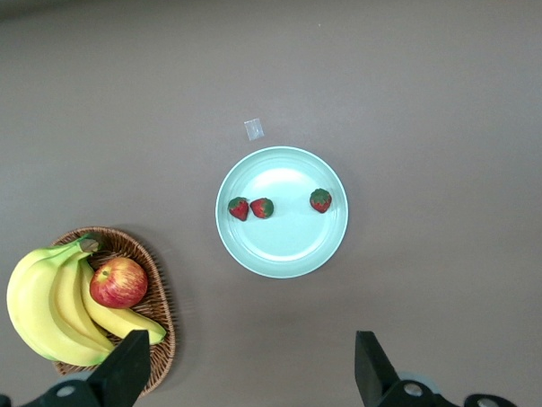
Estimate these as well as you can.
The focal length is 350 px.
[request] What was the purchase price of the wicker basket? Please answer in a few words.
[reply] The photo cannot show that.
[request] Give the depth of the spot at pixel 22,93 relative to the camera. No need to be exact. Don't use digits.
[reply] Fifty-seven centimetres
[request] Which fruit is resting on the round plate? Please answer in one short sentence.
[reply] Strawberries are resting on the plate.
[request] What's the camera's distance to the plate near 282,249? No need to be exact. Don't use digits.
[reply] Fifty-four centimetres
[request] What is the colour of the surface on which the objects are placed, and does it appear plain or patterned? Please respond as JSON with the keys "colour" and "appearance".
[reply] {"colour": "grey", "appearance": "plain"}
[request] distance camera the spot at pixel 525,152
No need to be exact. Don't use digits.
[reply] Fifty-one centimetres
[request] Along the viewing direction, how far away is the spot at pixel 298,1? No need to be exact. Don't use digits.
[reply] Fifty-three centimetres
